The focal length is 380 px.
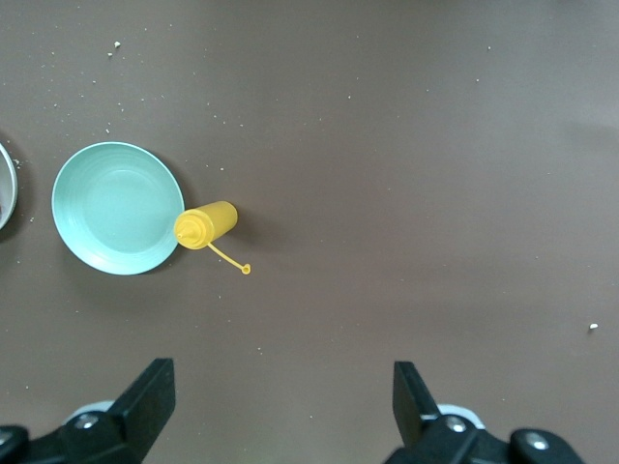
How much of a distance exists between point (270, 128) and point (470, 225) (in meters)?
0.337

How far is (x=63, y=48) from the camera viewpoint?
0.535 meters

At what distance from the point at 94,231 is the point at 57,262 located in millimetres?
88

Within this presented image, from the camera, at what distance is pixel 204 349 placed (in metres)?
0.617

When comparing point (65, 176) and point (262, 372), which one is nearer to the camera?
point (65, 176)

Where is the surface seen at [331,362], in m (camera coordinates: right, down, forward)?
(0.032, 0.212, 0.617)

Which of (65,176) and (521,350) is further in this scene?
(521,350)

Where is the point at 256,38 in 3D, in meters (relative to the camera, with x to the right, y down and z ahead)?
(-0.078, -0.278, 0.528)

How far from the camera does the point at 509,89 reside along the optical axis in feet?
1.755

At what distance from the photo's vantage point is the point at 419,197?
56.5 cm

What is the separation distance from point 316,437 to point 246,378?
0.163m

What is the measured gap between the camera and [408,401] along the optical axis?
0.405 ft

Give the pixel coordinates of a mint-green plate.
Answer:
(116, 208)

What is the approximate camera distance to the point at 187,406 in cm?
63.7

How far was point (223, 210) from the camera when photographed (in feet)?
1.679

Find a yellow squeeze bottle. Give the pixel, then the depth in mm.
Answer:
[207, 225], 433 mm

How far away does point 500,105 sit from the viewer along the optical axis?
0.539 meters

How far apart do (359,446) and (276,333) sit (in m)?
0.252
